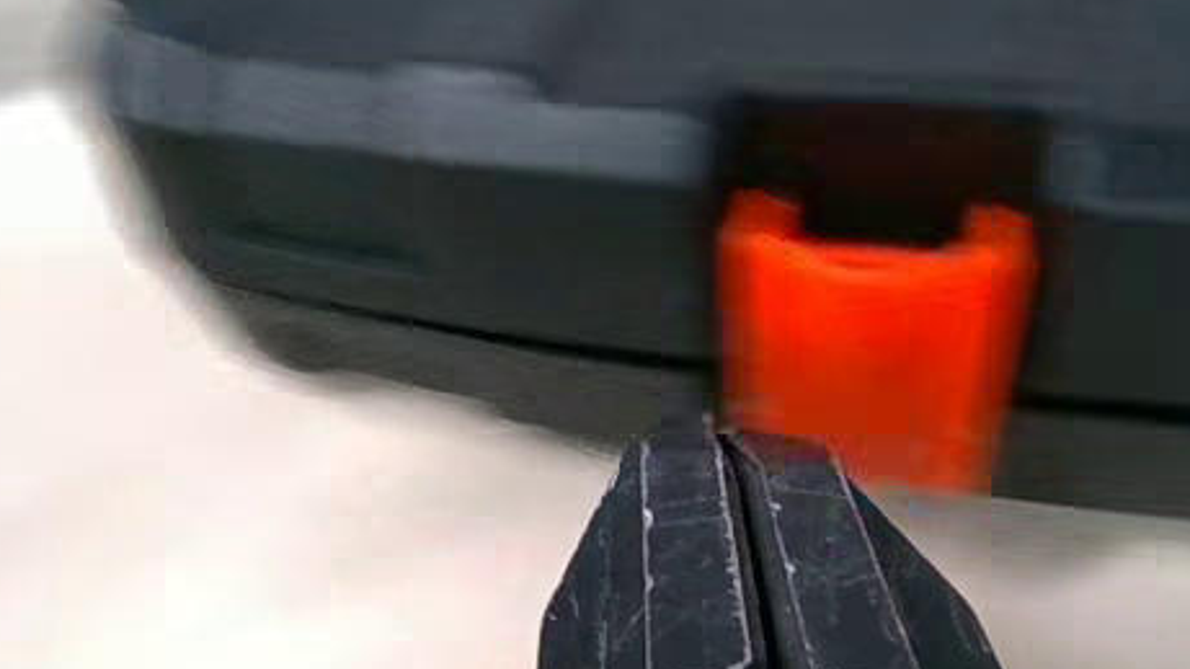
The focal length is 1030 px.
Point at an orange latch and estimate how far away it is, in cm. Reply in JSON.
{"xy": [863, 349], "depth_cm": 10.2}
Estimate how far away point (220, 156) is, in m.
0.124
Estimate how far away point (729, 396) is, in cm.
12.1
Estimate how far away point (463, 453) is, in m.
0.159
